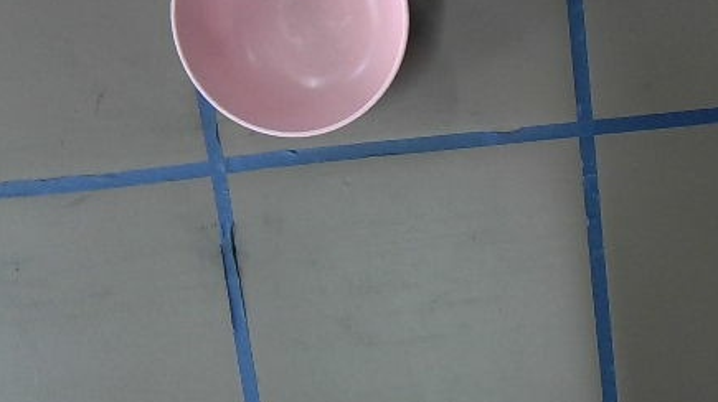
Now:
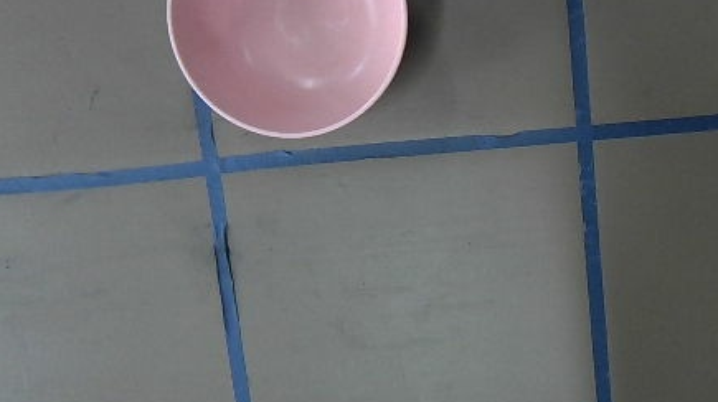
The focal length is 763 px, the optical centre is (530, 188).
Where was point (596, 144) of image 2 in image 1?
[598, 138]
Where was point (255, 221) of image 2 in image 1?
[260, 221]
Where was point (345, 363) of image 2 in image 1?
[353, 360]
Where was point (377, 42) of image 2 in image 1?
[379, 41]
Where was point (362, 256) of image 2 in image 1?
[367, 254]
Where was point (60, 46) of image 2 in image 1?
[64, 50]
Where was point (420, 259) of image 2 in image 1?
[425, 256]
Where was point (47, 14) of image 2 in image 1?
[50, 17]
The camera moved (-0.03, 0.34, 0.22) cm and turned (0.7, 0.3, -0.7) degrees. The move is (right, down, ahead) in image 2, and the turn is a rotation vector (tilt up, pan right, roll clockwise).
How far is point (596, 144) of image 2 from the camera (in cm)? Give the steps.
In image 1: (598, 138)
Lens distortion: small
Corrected for the turn = (598, 138) rotated by (-0.7, -0.3, 0.7) degrees = (594, 148)
Disparity in y = 148 - 144 = 4 px, too small to triangulate
Depth ≈ 48.5 cm
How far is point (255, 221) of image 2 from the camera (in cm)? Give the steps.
In image 1: (260, 221)
Lens distortion: small
Corrected for the turn = (260, 221) rotated by (-0.7, -0.3, 0.7) degrees = (255, 227)
Disparity in y = 227 - 221 = 6 px, too small to triangulate
Depth ≈ 49.8 cm
